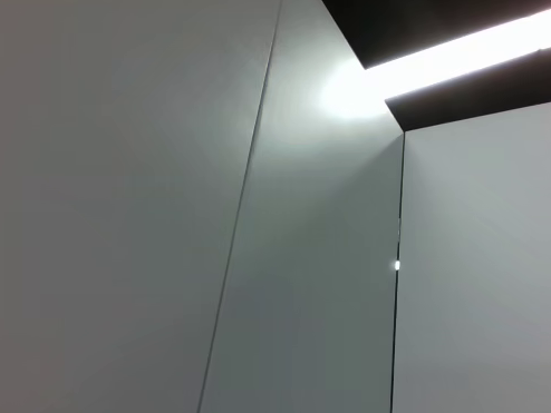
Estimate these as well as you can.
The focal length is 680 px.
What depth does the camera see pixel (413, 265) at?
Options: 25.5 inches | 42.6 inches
42.6 inches
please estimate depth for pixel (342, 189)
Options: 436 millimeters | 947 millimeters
947 millimeters
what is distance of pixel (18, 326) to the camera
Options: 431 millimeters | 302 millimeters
431 millimeters
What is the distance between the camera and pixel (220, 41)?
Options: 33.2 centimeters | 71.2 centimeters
71.2 centimeters
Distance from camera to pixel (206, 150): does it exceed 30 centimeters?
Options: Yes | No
Yes
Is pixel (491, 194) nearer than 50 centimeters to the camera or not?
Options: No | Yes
No
